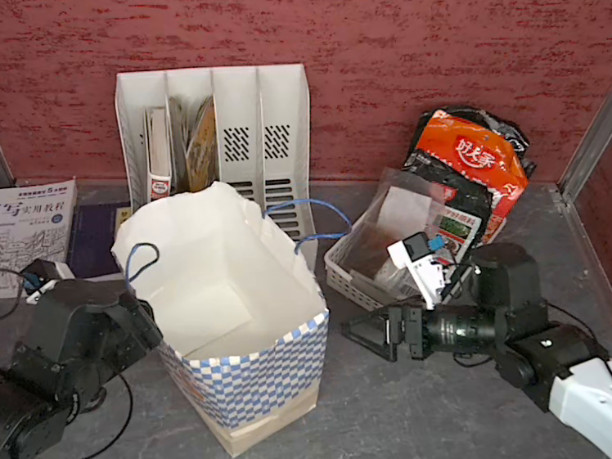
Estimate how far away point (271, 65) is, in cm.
105.2
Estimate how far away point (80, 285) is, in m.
0.533
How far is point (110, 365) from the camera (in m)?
0.594
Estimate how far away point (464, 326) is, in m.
0.671
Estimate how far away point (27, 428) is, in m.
0.452
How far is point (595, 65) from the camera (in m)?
1.055
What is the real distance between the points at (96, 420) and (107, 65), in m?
0.606
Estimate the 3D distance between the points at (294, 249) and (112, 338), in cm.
26.7
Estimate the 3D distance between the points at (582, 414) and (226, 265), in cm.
59.9
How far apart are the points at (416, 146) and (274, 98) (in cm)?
27.0
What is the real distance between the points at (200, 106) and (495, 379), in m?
0.671
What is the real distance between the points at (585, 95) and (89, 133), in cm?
95.0
